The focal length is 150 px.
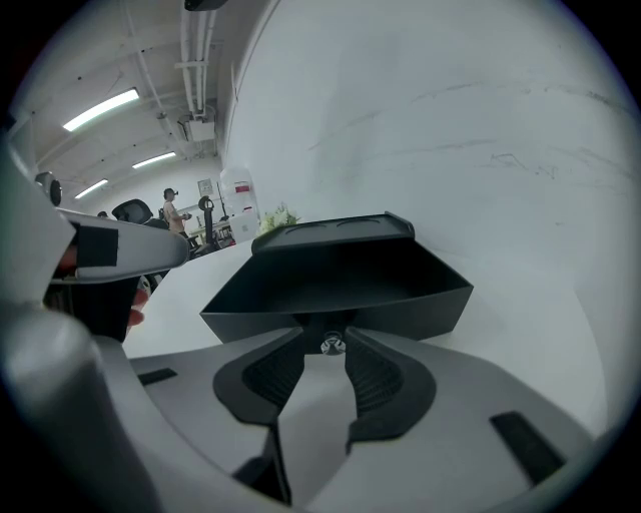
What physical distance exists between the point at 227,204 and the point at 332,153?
4.533ft

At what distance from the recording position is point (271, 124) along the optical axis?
646 mm

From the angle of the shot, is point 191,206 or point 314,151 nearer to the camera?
point 314,151

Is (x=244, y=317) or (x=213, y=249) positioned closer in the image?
(x=244, y=317)

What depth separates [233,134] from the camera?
1.51 m

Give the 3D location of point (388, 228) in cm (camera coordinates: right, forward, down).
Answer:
(9.2, 20.3, -3.7)

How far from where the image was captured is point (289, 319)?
119 millimetres

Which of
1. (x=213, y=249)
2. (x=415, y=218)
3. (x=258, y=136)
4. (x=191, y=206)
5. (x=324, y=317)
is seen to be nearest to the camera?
(x=324, y=317)

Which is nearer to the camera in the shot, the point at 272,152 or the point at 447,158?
the point at 447,158

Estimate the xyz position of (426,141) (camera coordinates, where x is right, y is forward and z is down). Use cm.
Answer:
(18.9, 20.7, -20.8)

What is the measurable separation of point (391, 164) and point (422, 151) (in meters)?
0.07

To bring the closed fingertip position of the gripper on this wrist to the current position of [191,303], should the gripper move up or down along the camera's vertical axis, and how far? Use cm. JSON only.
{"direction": "down", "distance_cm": 4.9}

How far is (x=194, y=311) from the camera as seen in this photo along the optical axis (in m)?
0.23

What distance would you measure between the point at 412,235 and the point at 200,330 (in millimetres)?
339

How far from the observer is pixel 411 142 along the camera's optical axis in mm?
231

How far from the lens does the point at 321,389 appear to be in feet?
0.36

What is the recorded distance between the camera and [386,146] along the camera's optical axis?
275mm

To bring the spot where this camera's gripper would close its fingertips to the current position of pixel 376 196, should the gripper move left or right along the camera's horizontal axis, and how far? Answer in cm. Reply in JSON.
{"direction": "right", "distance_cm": 13.7}

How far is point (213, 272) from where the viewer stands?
14.86 inches

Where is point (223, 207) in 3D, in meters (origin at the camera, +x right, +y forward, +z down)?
(-2.808, 3.755, -1.339)

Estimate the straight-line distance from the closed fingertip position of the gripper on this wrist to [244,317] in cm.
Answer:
6.7

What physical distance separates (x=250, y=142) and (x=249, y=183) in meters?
0.40

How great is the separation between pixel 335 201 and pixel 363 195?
4.68 inches

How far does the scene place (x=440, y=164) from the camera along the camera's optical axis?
0.676ft

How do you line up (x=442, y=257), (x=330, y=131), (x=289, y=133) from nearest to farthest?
(x=442, y=257), (x=330, y=131), (x=289, y=133)

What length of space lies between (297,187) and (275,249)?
52.5cm

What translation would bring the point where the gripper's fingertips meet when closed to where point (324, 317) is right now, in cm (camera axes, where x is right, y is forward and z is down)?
(0.8, 0.9, -0.4)
